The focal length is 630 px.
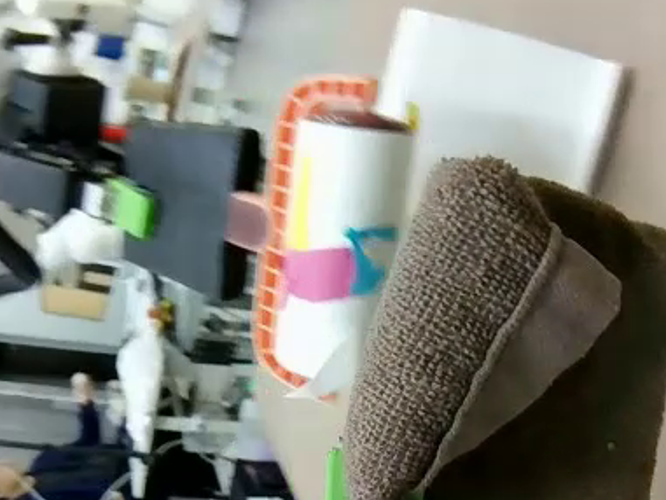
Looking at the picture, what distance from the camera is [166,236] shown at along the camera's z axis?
0.330 metres

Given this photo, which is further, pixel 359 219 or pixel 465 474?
pixel 359 219

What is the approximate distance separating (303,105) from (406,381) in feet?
0.561

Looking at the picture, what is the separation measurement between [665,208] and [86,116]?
0.350 metres

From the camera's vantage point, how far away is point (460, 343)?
0.112m

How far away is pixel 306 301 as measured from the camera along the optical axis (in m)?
0.256

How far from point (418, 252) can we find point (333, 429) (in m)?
0.461

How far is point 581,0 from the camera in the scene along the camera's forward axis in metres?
0.334

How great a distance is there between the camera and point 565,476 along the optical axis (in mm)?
142

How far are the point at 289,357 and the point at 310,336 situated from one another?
0.018 m

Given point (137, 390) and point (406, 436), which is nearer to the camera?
point (406, 436)

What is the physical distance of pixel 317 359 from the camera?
261mm

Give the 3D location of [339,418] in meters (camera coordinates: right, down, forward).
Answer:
(0.006, 0.145, 0.539)

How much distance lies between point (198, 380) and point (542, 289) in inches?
85.39

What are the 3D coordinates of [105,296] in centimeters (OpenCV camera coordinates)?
(-107.0, 20.7, 288.4)

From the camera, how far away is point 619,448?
146 millimetres

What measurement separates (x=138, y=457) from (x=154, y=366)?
12.95 inches

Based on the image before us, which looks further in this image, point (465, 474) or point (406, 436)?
point (465, 474)

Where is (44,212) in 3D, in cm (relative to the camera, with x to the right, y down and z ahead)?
(-17.4, -2.5, 36.1)

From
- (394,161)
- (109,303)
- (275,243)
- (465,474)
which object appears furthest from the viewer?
(109,303)

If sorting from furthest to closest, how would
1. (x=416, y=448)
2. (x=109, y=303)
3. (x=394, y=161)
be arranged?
(x=109, y=303)
(x=394, y=161)
(x=416, y=448)

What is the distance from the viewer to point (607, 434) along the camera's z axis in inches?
5.70

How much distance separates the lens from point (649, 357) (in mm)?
146
